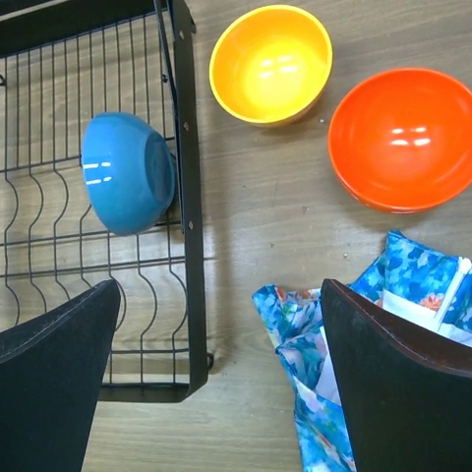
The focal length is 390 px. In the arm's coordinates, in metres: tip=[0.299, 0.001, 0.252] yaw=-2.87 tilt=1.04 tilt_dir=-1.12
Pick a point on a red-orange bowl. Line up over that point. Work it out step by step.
Red-orange bowl: pixel (409, 143)
Going straight down, the gripper lands at: (299, 290)
Error right in the picture ~ 0.100 m
Error up in the picture ~ 0.116 m
Picture right, in the arm's axes = (cos(yaw), sin(yaw)) = (cos(-2.87), sin(-2.87)) = (-0.963, -0.268)
Picture up, in the arm's axes = (-sin(yaw), cos(yaw)) = (0.268, -0.963)
Move = error right * picture right + error up * picture up = 0.100 * (-0.963, -0.268) + 0.116 * (0.268, -0.963) = (-0.065, -0.139) m
Goal = tip + move = (0.299, 0.001) + (-0.065, -0.139) = (0.234, -0.138) m
Distance to move = sqrt((-0.065)**2 + (-0.139)**2) = 0.153 m
Lined up before the move (within 0.02 m)? 0.153 >= 0.02, so no
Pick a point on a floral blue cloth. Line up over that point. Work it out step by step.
Floral blue cloth: pixel (411, 270)
Going straight down, the gripper lands at: (299, 290)
Error right in the picture ~ 0.096 m
Error up in the picture ~ 0.015 m
Picture right, in the arm's axes = (cos(yaw), sin(yaw)) = (cos(-2.87), sin(-2.87)) = (-0.963, -0.268)
Picture up, in the arm's axes = (-sin(yaw), cos(yaw)) = (0.268, -0.963)
Move = error right * picture right + error up * picture up = 0.096 * (-0.963, -0.268) + 0.015 * (0.268, -0.963) = (-0.088, -0.040) m
Goal = tip + move = (0.299, 0.001) + (-0.088, -0.040) = (0.211, -0.039) m
Distance to move = sqrt((-0.088)**2 + (-0.040)**2) = 0.097 m
Lined up before the move (within 0.02 m)? 0.097 >= 0.02, so no
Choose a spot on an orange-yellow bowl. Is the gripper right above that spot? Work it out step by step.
Orange-yellow bowl: pixel (271, 58)
Going straight down, the gripper lands at: (299, 290)
Error right in the picture ~ -0.015 m
Error up in the picture ~ 0.225 m
Picture right, in the arm's axes = (cos(yaw), sin(yaw)) = (cos(-2.87), sin(-2.87)) = (-0.963, -0.268)
Picture up, in the arm's axes = (-sin(yaw), cos(yaw)) = (0.268, -0.963)
Move = error right * picture right + error up * picture up = -0.015 * (-0.963, -0.268) + 0.225 * (0.268, -0.963) = (0.075, -0.213) m
Goal = tip + move = (0.299, 0.001) + (0.075, -0.213) = (0.374, -0.212) m
Distance to move = sqrt(0.075**2 + (-0.213)**2) = 0.226 m
Lined up (within 0.02 m)? 0.226 >= 0.02, so no
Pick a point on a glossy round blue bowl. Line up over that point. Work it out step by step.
Glossy round blue bowl: pixel (129, 176)
Going straight down, the gripper lands at: (299, 290)
Error right in the picture ~ -0.122 m
Error up in the picture ~ 0.094 m
Picture right, in the arm's axes = (cos(yaw), sin(yaw)) = (cos(-2.87), sin(-2.87)) = (-0.963, -0.268)
Picture up, in the arm's axes = (-sin(yaw), cos(yaw)) = (0.268, -0.963)
Move = error right * picture right + error up * picture up = -0.122 * (-0.963, -0.268) + 0.094 * (0.268, -0.963) = (0.143, -0.058) m
Goal = tip + move = (0.299, 0.001) + (0.143, -0.058) = (0.442, -0.057) m
Distance to move = sqrt(0.143**2 + (-0.058)**2) = 0.154 m
Lined up before the move (within 0.02 m)? 0.154 >= 0.02, so no
